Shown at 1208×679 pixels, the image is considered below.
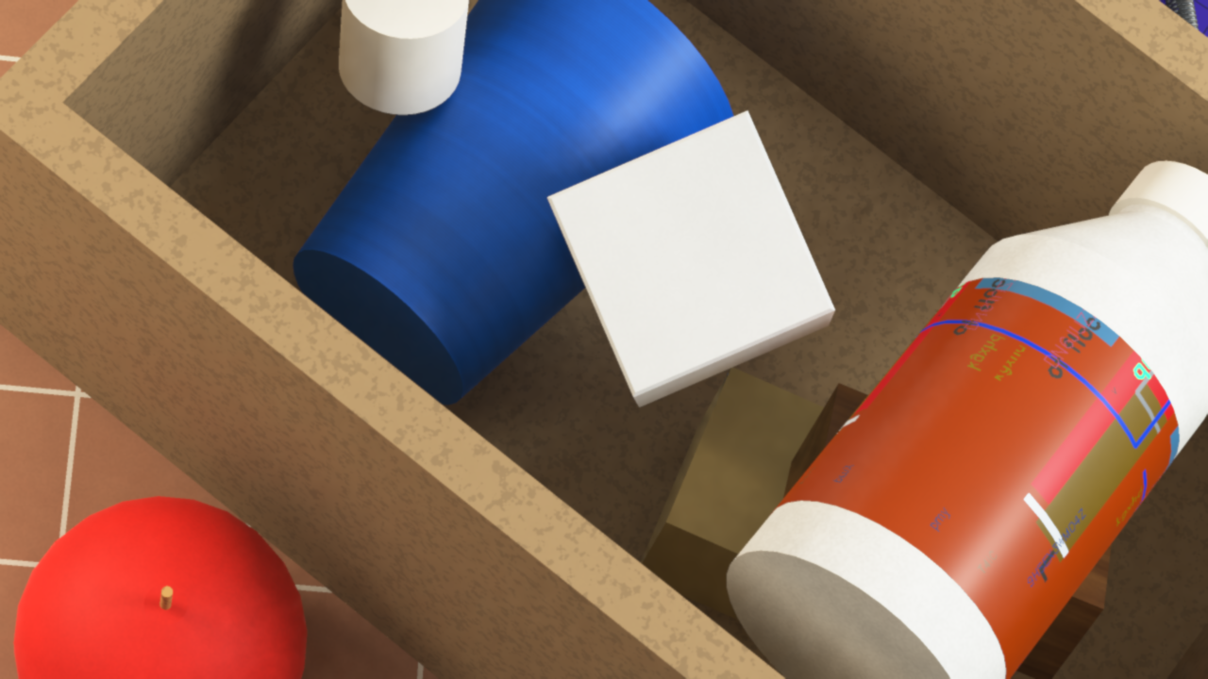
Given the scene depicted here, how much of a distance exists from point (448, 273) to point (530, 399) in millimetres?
70

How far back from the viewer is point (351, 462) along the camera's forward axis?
2.312ft

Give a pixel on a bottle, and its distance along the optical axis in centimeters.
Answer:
(994,453), 68.5 centimeters

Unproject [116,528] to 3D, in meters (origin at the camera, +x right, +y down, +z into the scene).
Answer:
(-0.110, 0.043, 0.730)

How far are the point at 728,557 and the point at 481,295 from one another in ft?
0.280

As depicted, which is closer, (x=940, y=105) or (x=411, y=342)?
(x=411, y=342)

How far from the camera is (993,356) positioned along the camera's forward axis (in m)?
0.698

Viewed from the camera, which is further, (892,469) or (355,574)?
(355,574)

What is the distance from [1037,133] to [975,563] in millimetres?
158

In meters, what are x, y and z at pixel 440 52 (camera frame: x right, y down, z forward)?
(-0.038, -0.067, 0.749)

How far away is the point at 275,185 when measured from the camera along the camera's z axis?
2.695ft

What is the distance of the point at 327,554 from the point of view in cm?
76.8

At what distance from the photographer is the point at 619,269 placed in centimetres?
71.4

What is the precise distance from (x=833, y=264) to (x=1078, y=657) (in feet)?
0.391

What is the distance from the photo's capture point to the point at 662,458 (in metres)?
0.812

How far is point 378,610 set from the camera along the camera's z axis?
2.543 ft

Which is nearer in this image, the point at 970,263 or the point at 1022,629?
the point at 1022,629

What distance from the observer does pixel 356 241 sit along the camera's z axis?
75.4 cm

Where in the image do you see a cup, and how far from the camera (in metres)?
(481,178), 0.757 metres
